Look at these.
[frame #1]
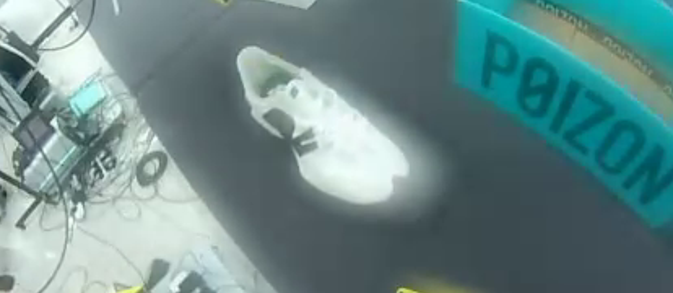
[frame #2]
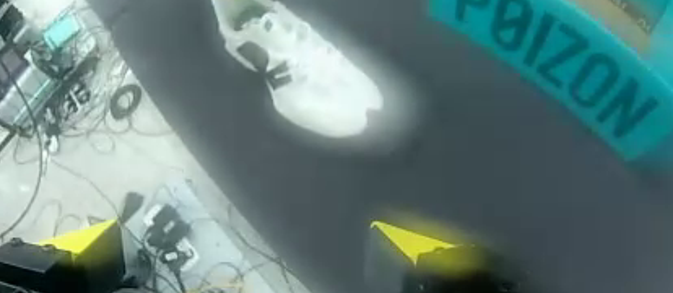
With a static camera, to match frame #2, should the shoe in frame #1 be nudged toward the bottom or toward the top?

toward the top

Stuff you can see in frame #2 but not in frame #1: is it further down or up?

down

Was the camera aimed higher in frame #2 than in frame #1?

no

